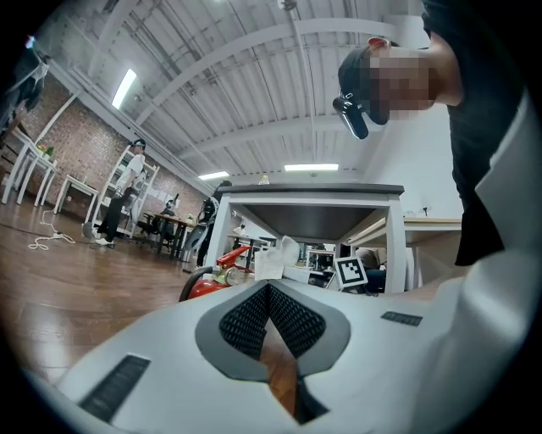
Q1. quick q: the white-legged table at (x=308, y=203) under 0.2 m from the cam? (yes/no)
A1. no

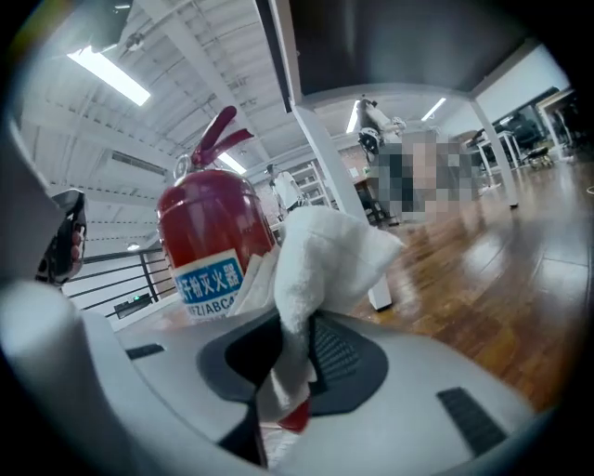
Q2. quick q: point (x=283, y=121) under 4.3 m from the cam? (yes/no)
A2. yes

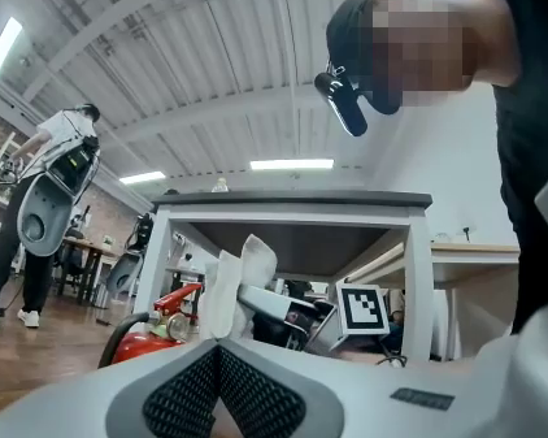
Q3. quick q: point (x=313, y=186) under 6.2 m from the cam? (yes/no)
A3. yes

